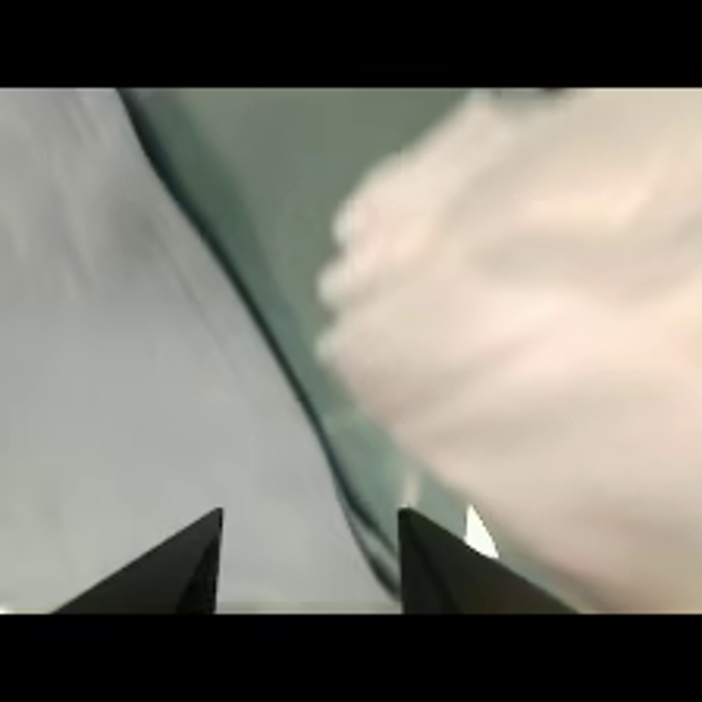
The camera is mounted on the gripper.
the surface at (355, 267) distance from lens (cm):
20
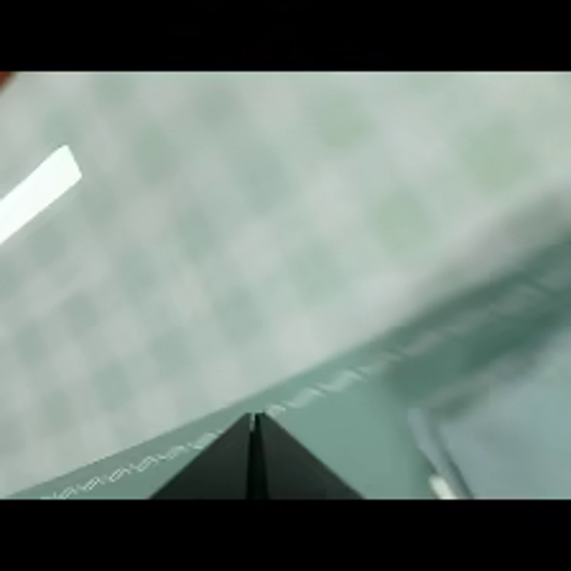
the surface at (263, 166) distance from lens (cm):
50
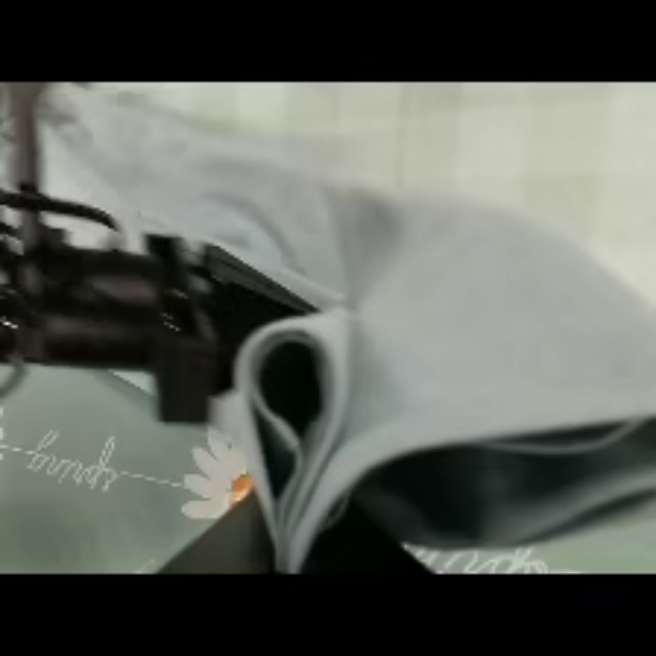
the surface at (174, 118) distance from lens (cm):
50
